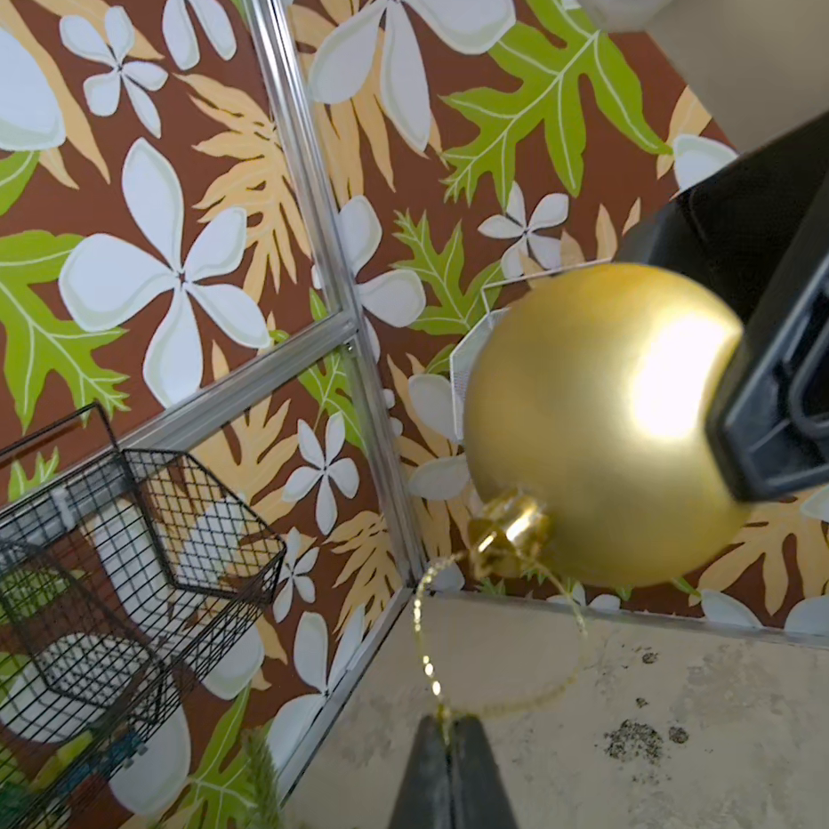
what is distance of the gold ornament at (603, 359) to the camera 3.8 inches
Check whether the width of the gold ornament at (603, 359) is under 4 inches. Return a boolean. true
